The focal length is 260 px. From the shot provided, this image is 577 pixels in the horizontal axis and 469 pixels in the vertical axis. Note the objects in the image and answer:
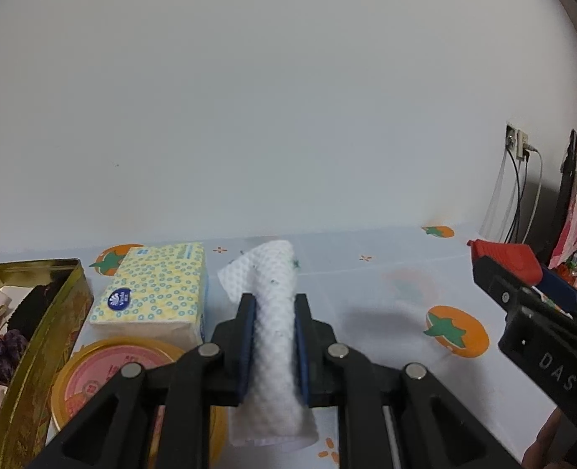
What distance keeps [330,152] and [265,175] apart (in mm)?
111

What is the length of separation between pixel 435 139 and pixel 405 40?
0.204 m

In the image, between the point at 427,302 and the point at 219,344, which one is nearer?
the point at 219,344

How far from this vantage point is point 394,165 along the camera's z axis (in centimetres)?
42.9

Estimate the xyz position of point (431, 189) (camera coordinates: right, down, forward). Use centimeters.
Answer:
(30.4, -9.5, 47.5)

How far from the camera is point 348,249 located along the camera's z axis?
1.305 ft

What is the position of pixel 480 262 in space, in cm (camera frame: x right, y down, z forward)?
(11.6, 1.6, 12.1)

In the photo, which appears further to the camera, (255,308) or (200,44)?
(200,44)

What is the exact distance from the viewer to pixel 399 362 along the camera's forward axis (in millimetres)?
191

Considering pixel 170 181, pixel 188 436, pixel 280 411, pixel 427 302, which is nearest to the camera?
pixel 188 436

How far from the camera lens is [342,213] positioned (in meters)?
0.445

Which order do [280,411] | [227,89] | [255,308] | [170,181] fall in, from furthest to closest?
[170,181], [227,89], [255,308], [280,411]

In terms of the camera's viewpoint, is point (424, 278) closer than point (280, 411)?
No

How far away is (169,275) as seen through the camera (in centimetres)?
20.4

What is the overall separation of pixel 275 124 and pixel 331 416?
1.180ft

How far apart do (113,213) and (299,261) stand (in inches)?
12.06

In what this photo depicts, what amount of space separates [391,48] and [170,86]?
0.367m

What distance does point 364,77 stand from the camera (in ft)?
1.137

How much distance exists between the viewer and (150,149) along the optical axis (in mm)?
321

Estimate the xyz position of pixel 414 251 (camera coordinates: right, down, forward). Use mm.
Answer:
(217, 28, 400)

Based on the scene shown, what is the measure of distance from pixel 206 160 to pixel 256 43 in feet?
0.631

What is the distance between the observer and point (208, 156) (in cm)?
34.8

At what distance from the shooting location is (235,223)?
404 mm
